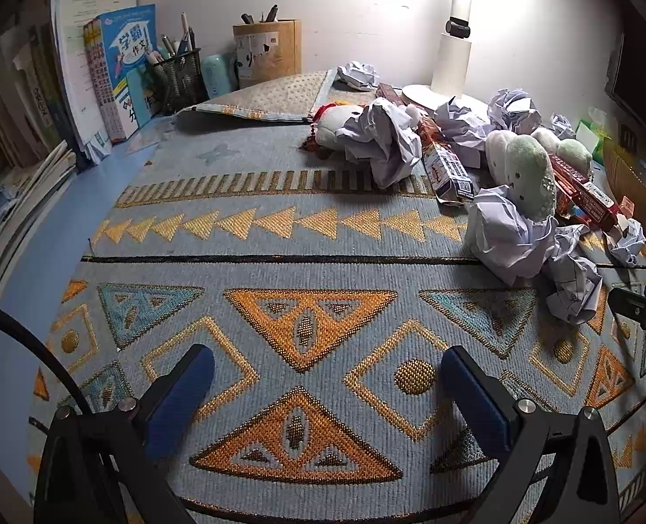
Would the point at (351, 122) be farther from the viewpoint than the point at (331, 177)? No
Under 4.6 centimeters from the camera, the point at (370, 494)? No
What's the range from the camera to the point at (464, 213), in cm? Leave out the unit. 17.1
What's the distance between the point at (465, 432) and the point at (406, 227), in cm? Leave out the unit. 12.1
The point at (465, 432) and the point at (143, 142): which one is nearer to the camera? point at (465, 432)
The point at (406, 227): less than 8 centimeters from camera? No
